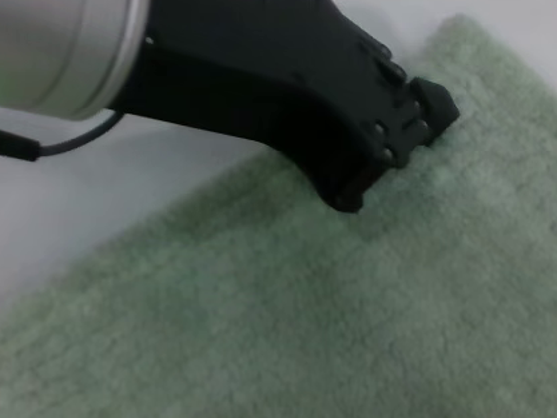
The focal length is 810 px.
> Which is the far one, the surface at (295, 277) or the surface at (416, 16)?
The surface at (416, 16).
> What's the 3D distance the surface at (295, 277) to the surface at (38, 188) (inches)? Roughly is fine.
About 4 inches.
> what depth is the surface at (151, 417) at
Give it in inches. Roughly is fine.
About 10 inches.
